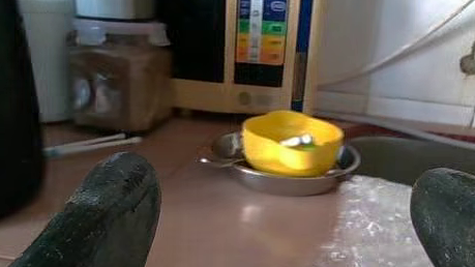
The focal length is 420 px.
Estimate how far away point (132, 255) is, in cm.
8.3
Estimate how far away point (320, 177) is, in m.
0.417
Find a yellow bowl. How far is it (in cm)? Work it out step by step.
Location: (305, 162)
Endpoints: (242, 134), (337, 153)
Apparent size = sqrt((337 - 242)^2 + (153 - 134)^2) = 97 px
True size ≈ 10.0 cm
Distance = focal length * true size / apparent size = 420 * 10.0 / 97 = 43.3 cm
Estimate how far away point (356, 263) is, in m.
0.288
